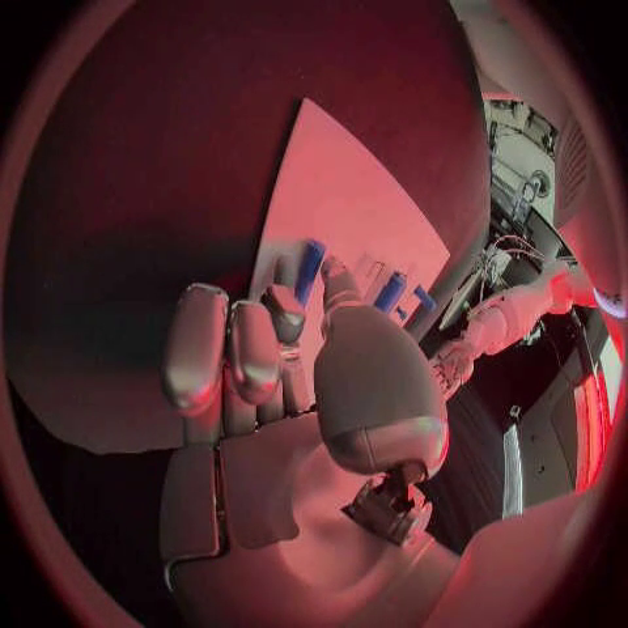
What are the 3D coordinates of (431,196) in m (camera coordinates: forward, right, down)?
(0.174, 0.154, -0.119)

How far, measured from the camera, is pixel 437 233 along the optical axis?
230 mm

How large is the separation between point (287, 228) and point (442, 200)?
23.3 centimetres

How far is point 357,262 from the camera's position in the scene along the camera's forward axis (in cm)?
17.9

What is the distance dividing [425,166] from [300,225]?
15.6 cm

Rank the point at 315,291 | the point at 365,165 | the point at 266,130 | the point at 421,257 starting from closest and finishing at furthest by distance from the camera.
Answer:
the point at 266,130 < the point at 365,165 < the point at 315,291 < the point at 421,257

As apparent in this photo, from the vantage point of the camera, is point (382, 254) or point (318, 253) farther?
point (382, 254)

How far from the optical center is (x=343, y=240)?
15.3 cm

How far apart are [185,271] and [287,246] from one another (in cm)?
7.7

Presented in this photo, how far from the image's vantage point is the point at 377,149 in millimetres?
113

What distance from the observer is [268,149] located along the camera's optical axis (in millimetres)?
87

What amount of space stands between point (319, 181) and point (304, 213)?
22 mm

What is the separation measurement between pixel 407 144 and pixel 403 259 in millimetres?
123

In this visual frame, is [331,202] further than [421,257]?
No

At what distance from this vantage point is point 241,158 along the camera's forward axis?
0.273ft

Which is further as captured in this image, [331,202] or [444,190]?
[444,190]

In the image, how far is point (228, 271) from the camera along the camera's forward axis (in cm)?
12.2

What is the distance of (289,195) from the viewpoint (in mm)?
108

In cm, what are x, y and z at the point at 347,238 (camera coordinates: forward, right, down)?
(15.4, 3.5, -5.5)

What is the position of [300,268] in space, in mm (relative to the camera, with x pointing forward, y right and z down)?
(146, -8, -31)

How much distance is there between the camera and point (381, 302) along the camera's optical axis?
0.677ft

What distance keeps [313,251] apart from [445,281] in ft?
1.51

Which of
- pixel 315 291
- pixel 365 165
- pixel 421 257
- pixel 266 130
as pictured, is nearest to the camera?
pixel 266 130
